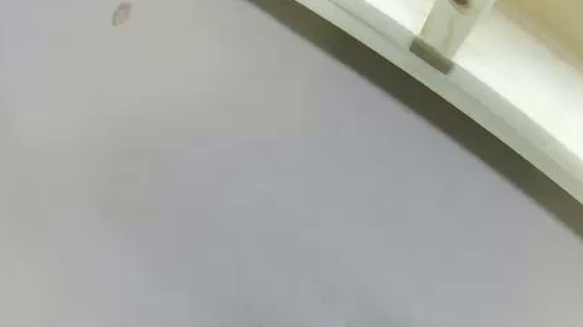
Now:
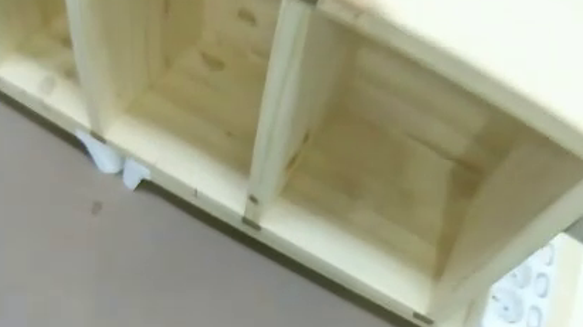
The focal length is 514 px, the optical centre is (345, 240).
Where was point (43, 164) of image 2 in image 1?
out of view
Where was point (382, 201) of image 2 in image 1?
out of view
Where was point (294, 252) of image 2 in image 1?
[511, 128]
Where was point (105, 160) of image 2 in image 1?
out of view
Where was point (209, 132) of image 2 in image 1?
out of view
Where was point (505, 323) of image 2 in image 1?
out of view
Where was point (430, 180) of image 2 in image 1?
out of view
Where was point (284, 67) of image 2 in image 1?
out of view
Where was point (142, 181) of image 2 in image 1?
out of view
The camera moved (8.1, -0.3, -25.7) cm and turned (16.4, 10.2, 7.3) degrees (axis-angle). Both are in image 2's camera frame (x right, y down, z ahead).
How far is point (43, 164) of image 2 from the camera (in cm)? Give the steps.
Same point in image 1: out of view, so can't triangulate
Depth ≈ 51.9 cm
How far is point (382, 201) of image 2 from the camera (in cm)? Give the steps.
Same point in image 1: out of view, so can't triangulate
Depth ≈ 52.8 cm
